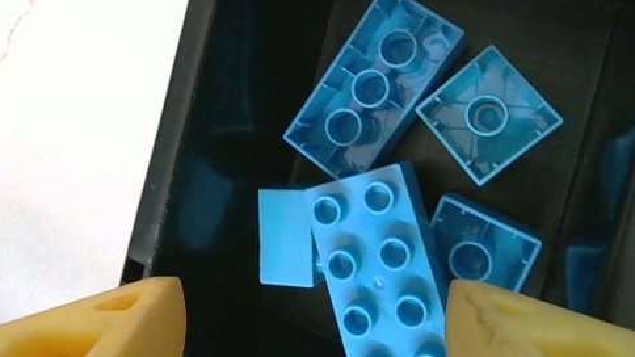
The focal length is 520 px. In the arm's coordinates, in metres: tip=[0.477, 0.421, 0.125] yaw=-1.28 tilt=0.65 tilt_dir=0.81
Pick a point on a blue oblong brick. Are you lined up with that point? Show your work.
Blue oblong brick: pixel (383, 284)
Going straight down, the gripper lands at: (386, 254)
Error right in the picture: about -0.002 m
Error up in the picture: about -0.009 m
Picture right, in the arm's axes = (cos(yaw), sin(yaw)) = (cos(-1.28), sin(-1.28)) = (0.287, -0.958)
Picture up, in the arm's axes = (-sin(yaw), cos(yaw)) = (0.958, 0.287)
Move = error right * picture right + error up * picture up = -0.002 * (0.287, -0.958) + (-0.009) * (0.958, 0.287) = (-0.009, -0.001) m
Goal = tip + move = (0.477, 0.421) + (-0.009, -0.001) = (0.468, 0.420) m
Distance to move = sqrt((-0.009)^2 + (-0.001)^2) = 0.009 m
Lined up (within 0.02 m)? 0.009 < 0.02, so yes
